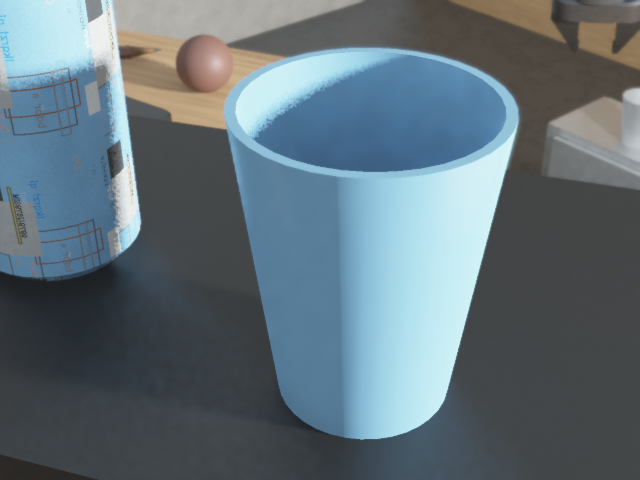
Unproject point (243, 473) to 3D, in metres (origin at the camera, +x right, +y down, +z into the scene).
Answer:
(-0.021, 0.065, 0.266)

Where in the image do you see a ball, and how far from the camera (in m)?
(204,63), 0.641 m

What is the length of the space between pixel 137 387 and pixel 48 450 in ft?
0.111

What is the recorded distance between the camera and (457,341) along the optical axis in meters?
0.272

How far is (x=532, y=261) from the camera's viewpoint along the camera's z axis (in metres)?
0.350

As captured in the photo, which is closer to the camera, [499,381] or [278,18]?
[499,381]

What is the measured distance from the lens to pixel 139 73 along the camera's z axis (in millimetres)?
696

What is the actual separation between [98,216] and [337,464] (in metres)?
0.125

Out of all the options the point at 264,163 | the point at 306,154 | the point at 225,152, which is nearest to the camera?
the point at 264,163

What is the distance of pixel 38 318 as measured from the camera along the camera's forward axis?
32.4cm

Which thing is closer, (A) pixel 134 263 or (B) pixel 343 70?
(B) pixel 343 70

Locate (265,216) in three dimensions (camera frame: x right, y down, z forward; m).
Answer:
(-0.014, -0.006, 0.238)

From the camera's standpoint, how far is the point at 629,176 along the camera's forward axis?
1.850m

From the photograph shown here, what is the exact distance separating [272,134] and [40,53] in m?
0.079

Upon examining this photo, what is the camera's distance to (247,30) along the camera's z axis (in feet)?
13.343

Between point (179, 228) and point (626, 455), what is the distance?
7.28 inches

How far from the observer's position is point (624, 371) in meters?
0.301

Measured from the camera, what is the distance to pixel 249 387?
295mm
